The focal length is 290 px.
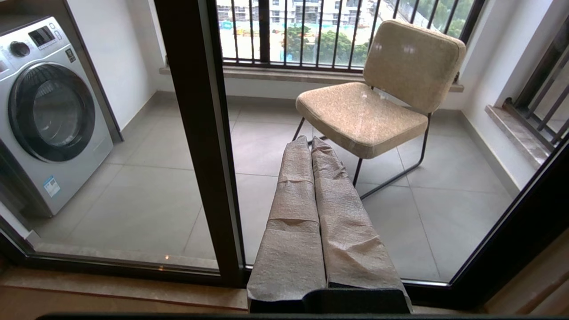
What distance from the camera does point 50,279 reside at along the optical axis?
1.199 m

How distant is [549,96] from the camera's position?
146.5 centimetres

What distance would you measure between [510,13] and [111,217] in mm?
2365

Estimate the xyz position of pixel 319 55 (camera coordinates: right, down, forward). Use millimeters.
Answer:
(241, -799, 2004)

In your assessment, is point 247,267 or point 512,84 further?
point 512,84

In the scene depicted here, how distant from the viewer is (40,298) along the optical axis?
45.30 inches

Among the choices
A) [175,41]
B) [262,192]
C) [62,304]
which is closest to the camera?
[175,41]

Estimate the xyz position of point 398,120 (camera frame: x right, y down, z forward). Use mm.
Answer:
(570, -251, 1440)

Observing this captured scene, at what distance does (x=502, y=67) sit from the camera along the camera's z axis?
1651 mm

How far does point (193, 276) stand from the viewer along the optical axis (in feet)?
3.866

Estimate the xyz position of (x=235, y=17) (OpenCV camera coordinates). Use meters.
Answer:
(-0.328, -1.025, 1.915)

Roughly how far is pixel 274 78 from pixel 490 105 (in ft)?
4.493

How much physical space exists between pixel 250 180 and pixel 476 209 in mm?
1187

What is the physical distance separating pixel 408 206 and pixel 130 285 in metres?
1.334

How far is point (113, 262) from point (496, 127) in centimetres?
209.5

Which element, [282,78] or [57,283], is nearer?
[57,283]

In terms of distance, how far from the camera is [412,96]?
151.8cm

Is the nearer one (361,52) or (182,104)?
(182,104)

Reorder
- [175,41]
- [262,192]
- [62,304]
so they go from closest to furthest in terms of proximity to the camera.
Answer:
[175,41], [62,304], [262,192]

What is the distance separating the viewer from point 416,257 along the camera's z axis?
4.222ft

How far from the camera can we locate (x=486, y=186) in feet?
5.105

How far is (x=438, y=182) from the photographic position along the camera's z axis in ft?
5.216

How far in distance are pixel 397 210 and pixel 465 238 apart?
31.9 centimetres
